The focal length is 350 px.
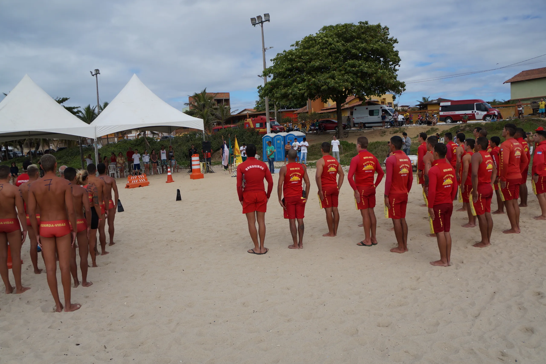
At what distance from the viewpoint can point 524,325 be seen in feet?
11.5

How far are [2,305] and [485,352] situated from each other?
18.4ft

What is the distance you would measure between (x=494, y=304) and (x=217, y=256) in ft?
13.2

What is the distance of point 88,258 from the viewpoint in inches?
242

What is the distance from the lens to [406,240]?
19.3 ft

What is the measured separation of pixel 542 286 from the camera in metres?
4.29

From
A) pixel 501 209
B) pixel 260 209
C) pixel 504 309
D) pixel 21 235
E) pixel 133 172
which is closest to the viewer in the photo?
pixel 504 309

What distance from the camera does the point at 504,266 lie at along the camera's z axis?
5004 mm

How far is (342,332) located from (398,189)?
2680 millimetres

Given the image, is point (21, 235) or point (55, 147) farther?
point (55, 147)

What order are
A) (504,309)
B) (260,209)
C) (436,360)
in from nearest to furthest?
(436,360) → (504,309) → (260,209)

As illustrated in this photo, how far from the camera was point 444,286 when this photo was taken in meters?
4.46

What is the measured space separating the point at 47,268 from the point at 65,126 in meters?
13.8

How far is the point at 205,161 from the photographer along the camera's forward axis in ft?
62.4

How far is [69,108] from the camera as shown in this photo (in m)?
38.8

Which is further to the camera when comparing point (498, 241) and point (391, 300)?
point (498, 241)

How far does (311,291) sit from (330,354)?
129 centimetres

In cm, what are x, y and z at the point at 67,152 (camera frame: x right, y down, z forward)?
(-2079, -297, 3512)

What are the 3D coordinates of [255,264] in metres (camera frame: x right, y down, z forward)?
(-0.28, 1.31, 5.53)

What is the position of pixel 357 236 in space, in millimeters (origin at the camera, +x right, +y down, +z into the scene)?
(1610, 1045, 6652)

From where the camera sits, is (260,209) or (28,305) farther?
(260,209)

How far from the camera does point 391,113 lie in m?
30.3

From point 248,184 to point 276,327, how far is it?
101 inches
